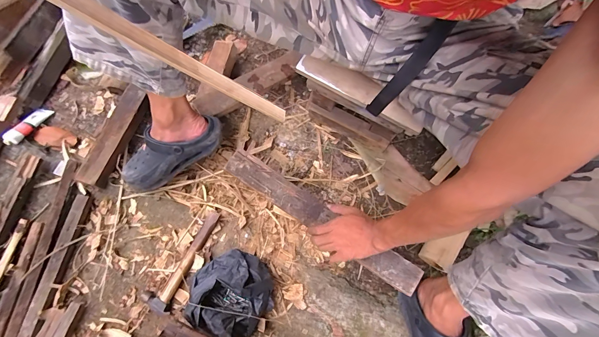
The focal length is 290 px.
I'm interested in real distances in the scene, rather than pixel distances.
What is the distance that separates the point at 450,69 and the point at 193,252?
62.2 cm

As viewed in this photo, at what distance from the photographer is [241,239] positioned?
0.70 meters

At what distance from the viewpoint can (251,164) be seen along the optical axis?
2.094 ft

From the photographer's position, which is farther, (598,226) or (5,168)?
(5,168)

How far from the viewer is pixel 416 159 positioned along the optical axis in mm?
790

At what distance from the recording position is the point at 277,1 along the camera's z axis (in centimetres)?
40.6

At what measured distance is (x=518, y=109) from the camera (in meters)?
0.26

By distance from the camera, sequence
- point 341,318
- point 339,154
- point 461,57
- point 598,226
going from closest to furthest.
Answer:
point 598,226 < point 461,57 < point 341,318 < point 339,154

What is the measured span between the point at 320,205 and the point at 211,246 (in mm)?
288

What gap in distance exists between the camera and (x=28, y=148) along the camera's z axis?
2.564ft

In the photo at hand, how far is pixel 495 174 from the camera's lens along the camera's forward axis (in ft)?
0.92

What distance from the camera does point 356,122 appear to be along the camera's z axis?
2.503ft

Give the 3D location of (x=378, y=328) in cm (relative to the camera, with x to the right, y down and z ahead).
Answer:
(17.3, 34.9, 62.6)

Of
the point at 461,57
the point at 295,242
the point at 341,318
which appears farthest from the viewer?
the point at 295,242

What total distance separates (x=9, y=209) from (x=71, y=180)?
0.14m

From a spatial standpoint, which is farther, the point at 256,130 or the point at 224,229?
the point at 256,130

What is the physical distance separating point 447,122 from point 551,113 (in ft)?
0.58

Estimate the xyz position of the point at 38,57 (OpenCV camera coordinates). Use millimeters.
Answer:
(-756, -320, 833)

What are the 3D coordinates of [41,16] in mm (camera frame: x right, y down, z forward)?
(-749, -442, 835)

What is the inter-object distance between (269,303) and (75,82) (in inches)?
34.08

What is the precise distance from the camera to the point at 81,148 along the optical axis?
79.2 cm

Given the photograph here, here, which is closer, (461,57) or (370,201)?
(461,57)

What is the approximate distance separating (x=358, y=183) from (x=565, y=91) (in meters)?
0.56
